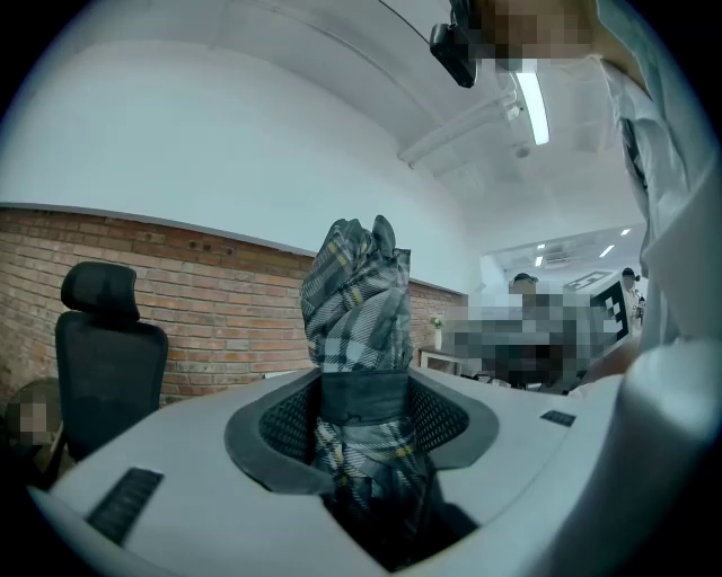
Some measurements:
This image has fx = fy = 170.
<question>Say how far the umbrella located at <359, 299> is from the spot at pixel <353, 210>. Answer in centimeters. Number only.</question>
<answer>115.0</answer>
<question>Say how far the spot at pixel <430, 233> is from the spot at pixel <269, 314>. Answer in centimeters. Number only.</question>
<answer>170.8</answer>
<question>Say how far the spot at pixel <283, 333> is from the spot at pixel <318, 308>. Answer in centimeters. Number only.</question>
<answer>94.8</answer>
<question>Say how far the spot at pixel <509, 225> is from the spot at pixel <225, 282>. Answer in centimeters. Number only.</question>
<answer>375.5</answer>
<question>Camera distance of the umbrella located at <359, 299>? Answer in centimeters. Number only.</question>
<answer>8.6</answer>
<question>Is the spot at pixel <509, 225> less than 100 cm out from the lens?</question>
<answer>No.</answer>
